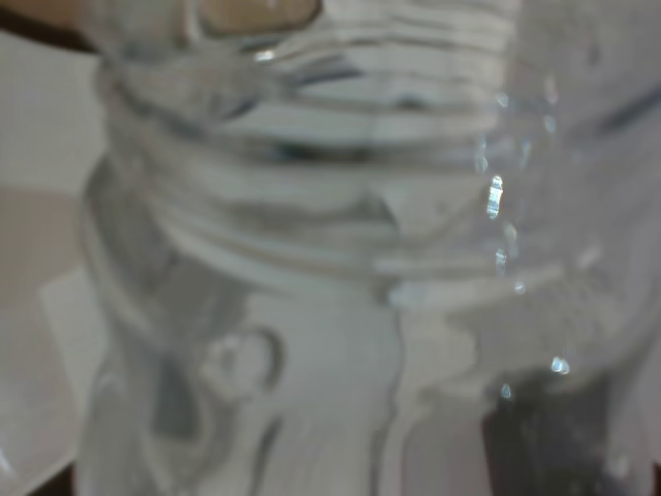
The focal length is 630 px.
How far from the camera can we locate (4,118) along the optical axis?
17.0cm

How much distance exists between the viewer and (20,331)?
0.650 ft

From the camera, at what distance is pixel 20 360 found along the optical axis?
20.2 cm

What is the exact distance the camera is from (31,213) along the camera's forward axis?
186 mm

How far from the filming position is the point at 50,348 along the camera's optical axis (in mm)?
209

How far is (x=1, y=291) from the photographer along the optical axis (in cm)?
18.8

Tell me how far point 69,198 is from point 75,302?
0.04m

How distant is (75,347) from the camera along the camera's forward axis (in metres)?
0.22

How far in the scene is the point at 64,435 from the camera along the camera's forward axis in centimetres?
22.7

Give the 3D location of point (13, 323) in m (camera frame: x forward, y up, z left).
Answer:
(0.195, -0.023, 0.098)

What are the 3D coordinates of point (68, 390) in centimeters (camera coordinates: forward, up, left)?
(22.1, -4.9, 9.2)

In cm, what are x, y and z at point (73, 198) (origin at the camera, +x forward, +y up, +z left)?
(19.7, 1.6, 8.1)

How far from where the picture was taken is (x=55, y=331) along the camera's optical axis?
0.685ft
